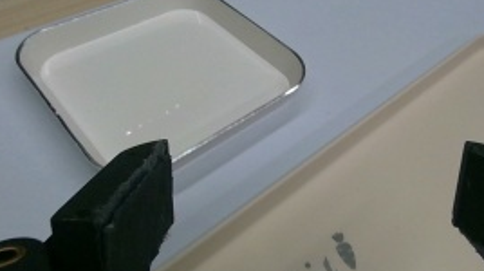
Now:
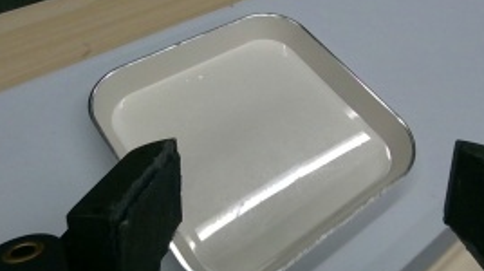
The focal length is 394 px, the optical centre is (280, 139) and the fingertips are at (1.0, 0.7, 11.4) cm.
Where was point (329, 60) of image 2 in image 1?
[236, 16]
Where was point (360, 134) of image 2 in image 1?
[261, 70]
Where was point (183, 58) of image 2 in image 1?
[105, 24]
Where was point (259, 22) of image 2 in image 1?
out of view
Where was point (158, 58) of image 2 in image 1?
[81, 22]
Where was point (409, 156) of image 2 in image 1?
[300, 75]
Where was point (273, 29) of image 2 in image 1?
[188, 0]
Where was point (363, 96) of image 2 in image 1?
[263, 39]
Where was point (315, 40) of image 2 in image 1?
[223, 3]
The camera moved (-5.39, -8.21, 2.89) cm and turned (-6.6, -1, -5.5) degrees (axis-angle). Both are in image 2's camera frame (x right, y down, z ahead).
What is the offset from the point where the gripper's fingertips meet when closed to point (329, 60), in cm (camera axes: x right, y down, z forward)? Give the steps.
Match in image 1: (236, 16)
Lens distortion: small
Without the rotation = (236, 16) rotated by (6.6, 1, 5.5) degrees = (256, -39)
Disparity in y = -39 − 60 = -99 px
Pixels from centre = -39 − 139 = -178 px
Depth = (focal length × move down − pixels from centre × move ahead) / disparity = (394 × (-8.21) − (-178) × 2.89) / (-99) = (-3234.74 − (-514.42)) / (-99) = -2720.32 / (-99) = 27.5 cm
Right of the camera = (x − centre x) × depth / focal length = (329 − 280) × 27.5 / 394 = 3.4 cm
Down from the camera = (y − centre y) × depth / focal length = (60 − 139) × 27.5 / 394 = -5.5 cm
Offset = (right, down, depth) − fingertips = (3.4, -5.5, 27.5) − (1.0, 0.7, 11.4) = (2.4, -6.2, 16.1) cm
Between the fingers? no
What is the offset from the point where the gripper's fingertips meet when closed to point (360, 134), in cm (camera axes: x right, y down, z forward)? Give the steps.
Match in image 1: (261, 70)
Lens distortion: small
Without the rotation = (261, 70) rotated by (6.6, 1, 5.5) degrees = (277, 21)
Disparity in y = 21 − 134 = -113 px
Pixels from centre = 21 − 139 = -118 px
Depth = (focal length × move down − pixels from centre × move ahead) / disparity = (394 × (-8.21) − (-118) × 2.89) / (-113) = (-3234.74 − (-341.02)) / (-113) = -2893.72 / (-113) = 25.6 cm
Right of the camera = (x − centre x) × depth / focal length = (360 − 280) × 25.6 / 394 = 5.2 cm
Down from the camera = (y − centre y) × depth / focal length = (134 − 139) × 25.6 / 394 = -0.3 cm
Offset = (right, down, depth) − fingertips = (5.2, -0.3, 25.6) − (1.0, 0.7, 11.4) = (4.2, -1.0, 14.2) cm
Between the fingers? no
